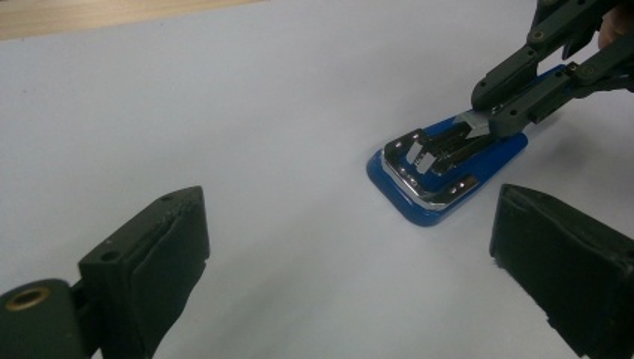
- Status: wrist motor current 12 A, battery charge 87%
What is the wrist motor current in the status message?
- 12 A
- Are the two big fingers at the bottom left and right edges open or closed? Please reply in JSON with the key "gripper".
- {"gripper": "open"}
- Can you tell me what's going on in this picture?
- Two dark gripper fingers are spread apart over a pale tabletop, while another dark jointed gripper at the upper right reaches onto a blue and metal object.
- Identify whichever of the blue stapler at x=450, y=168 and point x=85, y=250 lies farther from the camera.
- The blue stapler at x=450, y=168
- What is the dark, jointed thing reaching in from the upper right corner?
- It looks like another robotic gripper with jointed fingers.
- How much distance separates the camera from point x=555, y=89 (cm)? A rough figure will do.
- ~16 cm
